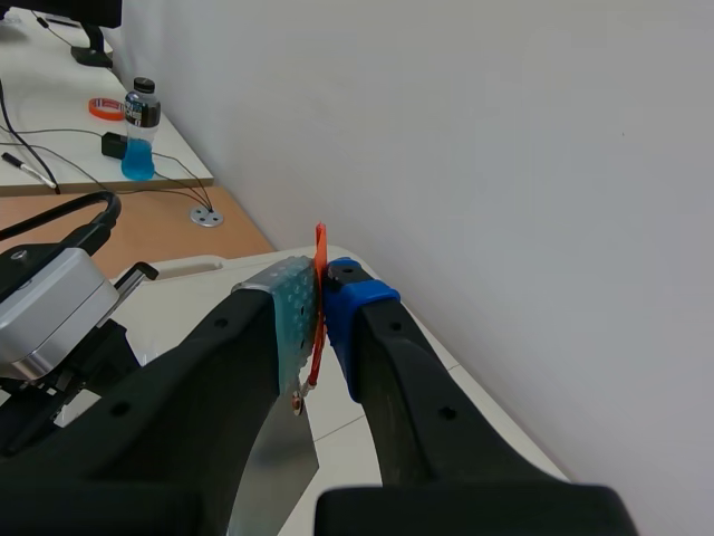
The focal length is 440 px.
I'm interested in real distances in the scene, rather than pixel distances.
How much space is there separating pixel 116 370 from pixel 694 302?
54.3cm

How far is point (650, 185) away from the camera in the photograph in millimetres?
470

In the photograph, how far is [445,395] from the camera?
7.0 centimetres

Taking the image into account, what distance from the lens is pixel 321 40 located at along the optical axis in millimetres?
778

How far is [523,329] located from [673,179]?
10.23 inches

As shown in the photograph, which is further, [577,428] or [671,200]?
[577,428]

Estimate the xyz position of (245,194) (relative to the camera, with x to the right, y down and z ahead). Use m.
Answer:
(-0.285, -0.171, 1.063)

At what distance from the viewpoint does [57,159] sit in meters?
0.950

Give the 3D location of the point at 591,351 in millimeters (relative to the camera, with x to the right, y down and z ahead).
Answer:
(290, 109, 548)

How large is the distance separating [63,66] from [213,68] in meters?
0.590

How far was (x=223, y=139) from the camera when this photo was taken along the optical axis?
1089mm

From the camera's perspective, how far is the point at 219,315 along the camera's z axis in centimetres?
9.1

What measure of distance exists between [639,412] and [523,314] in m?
0.178

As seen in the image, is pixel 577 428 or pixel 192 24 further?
pixel 192 24

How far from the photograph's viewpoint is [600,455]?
1.845 feet

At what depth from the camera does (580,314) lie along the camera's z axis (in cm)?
55.0

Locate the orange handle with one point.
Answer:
(320,293)
